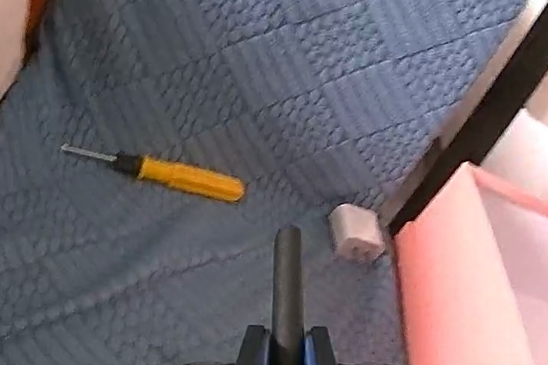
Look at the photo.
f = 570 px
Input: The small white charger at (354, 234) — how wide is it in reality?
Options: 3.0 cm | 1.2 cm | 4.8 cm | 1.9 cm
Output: 4.8 cm
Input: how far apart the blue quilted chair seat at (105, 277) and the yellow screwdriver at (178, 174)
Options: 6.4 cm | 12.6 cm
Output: 12.6 cm
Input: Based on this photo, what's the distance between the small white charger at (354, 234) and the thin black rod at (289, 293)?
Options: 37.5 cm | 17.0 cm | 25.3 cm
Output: 37.5 cm
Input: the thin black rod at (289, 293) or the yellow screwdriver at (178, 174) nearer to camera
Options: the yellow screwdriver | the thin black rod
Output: the thin black rod
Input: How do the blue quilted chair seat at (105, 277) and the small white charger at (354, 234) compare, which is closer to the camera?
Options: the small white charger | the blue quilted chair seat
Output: the blue quilted chair seat
